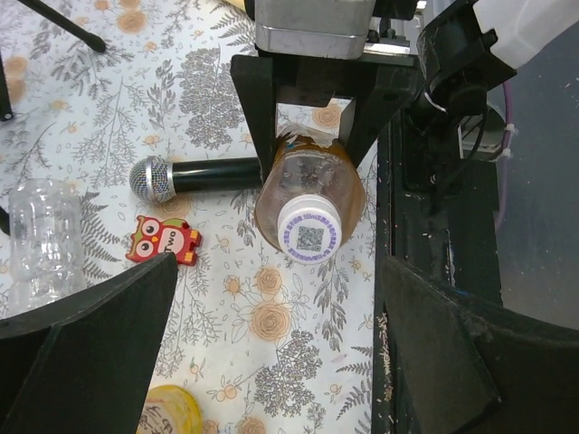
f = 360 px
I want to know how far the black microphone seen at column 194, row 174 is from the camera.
About 37.6 cm from the camera.
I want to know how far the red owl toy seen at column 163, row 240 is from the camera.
About 37.2 cm from the camera.
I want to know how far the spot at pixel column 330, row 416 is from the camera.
About 34.2 cm from the camera.
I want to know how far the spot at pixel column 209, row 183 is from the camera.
About 38.1 cm from the camera.
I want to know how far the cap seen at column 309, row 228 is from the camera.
About 16.0 cm from the camera.
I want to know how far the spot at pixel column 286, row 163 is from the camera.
About 19.2 cm from the camera.
